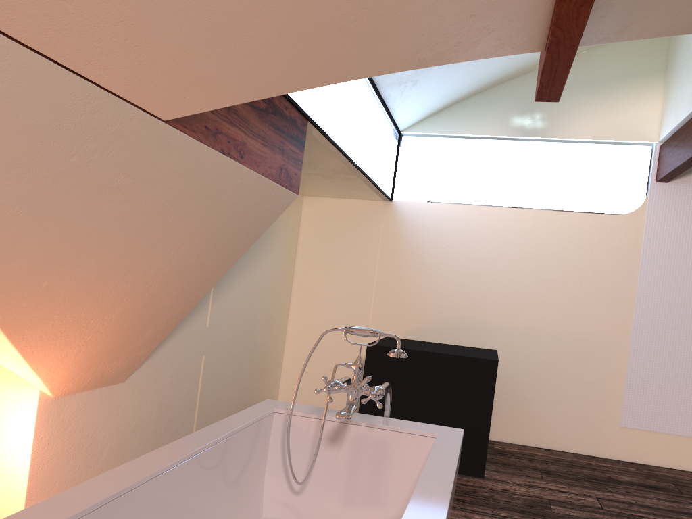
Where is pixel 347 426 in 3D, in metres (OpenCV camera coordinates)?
(0.00, 0.54, 2.25)

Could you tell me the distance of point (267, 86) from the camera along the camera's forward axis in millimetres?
1710

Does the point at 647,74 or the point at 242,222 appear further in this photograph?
the point at 647,74

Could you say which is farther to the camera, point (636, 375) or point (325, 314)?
point (325, 314)

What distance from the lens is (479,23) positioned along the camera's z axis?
5.98 feet

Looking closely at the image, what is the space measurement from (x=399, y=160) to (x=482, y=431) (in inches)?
97.2

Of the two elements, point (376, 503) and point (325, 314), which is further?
point (325, 314)

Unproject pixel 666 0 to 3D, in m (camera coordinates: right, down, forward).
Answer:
(1.12, -0.99, 2.08)

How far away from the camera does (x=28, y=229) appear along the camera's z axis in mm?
1574

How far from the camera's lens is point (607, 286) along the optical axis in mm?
4752

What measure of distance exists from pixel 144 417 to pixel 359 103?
91.7 inches

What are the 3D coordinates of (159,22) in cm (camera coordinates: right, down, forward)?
(-40, -55, 127)

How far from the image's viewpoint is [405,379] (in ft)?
13.1

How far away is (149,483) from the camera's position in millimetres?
1453

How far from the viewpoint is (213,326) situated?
154 inches

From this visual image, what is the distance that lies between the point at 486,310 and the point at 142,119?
3.84m

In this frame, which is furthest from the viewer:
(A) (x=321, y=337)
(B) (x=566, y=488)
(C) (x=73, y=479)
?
(B) (x=566, y=488)

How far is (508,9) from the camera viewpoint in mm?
1789

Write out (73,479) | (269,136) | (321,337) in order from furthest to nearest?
(73,479), (269,136), (321,337)

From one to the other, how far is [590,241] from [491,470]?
6.58 ft

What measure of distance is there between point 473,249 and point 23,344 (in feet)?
12.2

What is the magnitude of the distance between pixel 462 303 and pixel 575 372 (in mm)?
1046

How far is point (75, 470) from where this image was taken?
2.75m
